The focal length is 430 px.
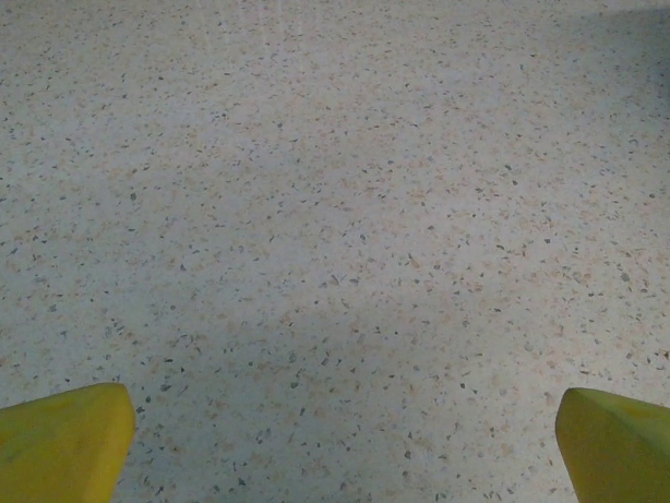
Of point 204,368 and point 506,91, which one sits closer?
point 204,368

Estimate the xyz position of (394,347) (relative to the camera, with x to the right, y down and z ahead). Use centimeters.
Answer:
(2.6, 4.2, 18.5)

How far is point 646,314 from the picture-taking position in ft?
0.636

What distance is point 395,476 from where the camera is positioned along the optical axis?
15.7cm

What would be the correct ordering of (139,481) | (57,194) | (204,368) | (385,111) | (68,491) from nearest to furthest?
(68,491) → (139,481) → (204,368) → (57,194) → (385,111)

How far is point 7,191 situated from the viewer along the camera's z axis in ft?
0.763

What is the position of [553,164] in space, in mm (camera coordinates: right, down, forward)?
(128, -51, 246)

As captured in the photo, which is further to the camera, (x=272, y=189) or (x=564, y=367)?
(x=272, y=189)

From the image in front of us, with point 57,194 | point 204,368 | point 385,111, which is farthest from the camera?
point 385,111

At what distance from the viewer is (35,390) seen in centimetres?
17.4

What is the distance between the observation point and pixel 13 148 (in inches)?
9.86

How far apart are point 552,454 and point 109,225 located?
9.01 inches

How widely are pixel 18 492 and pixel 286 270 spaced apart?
14.7 centimetres

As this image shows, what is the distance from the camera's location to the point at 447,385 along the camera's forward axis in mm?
176

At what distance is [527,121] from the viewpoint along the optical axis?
26.7 centimetres

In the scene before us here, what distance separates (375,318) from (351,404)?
4.0 cm

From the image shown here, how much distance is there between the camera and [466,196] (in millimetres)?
232

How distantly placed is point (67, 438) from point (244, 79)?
262mm

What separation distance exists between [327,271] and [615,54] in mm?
280

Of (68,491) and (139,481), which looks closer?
(68,491)

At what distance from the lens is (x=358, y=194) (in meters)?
0.232

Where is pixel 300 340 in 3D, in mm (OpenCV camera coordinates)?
(-15, 39, 186)

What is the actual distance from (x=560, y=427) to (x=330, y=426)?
96 mm
